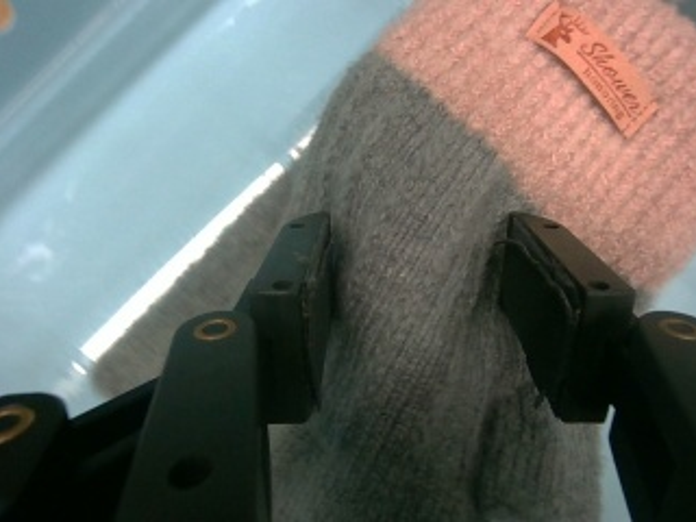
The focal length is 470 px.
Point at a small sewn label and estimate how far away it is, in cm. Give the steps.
Location: (564, 33)
Edge pixels: (581, 79), (616, 45)
Size in pixels = √((616 - 581)² + (79 - 45)²) = 49 px
Real size ≈ 1.1 cm
Distance from the camera = focal length · real size / size in pixels = 470 · 1.1 / 49 = 10.6 cm
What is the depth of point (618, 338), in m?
0.07
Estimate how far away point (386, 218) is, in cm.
10.1
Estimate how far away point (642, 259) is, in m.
0.10
